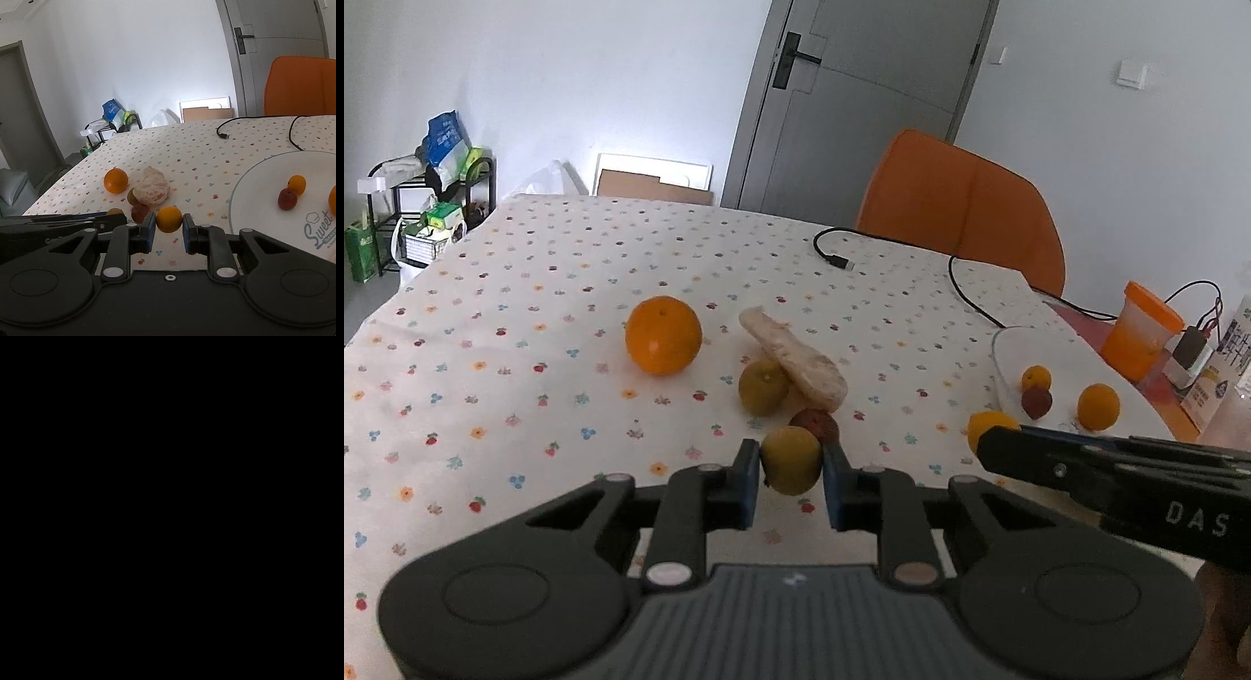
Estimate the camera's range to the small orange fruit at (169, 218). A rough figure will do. approximately 13 cm
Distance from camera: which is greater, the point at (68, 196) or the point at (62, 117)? the point at (62, 117)
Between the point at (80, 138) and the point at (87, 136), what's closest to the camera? the point at (87, 136)
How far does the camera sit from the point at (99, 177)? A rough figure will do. approximately 38 cm
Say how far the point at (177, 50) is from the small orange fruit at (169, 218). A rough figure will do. approximately 172 cm
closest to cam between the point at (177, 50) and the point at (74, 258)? the point at (74, 258)
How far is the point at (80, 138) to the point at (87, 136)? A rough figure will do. approximately 51 cm
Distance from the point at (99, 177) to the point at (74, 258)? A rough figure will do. approximately 34 cm
